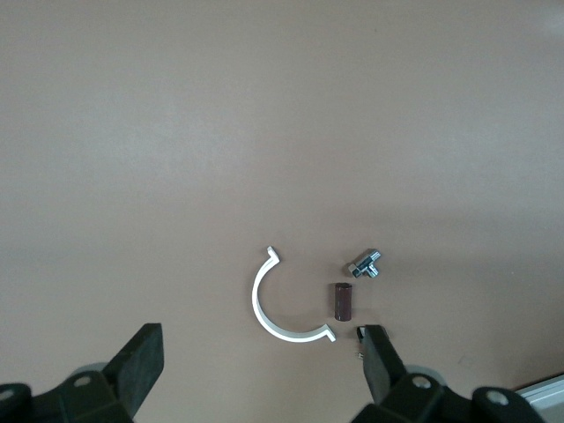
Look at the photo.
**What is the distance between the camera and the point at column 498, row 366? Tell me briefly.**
From the lens, the point at column 498, row 366 is about 628 mm away.

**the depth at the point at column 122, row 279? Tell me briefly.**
The point at column 122, row 279 appears at a camera distance of 605 mm.

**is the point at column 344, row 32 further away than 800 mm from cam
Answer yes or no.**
No.

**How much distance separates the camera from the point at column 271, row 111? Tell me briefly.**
In camera coordinates, the point at column 271, row 111 has a depth of 573 mm.

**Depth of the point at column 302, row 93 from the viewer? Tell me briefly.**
The camera sees the point at column 302, row 93 at a depth of 570 mm.

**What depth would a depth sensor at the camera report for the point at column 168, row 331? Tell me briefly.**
In this image, the depth of the point at column 168, row 331 is roughly 616 mm.

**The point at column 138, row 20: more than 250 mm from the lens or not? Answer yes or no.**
Yes.

